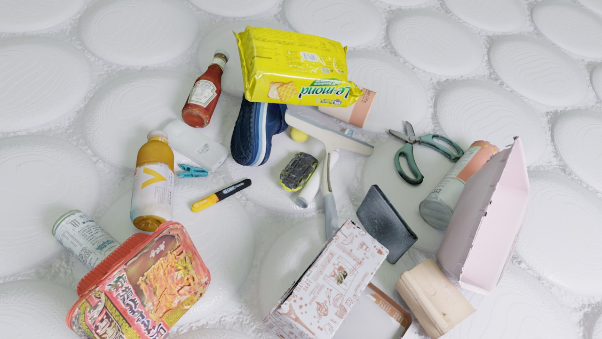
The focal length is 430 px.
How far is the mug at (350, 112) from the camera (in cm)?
93.8
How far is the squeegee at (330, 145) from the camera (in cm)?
79.7
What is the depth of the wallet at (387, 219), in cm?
75.6
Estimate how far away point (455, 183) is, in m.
0.82
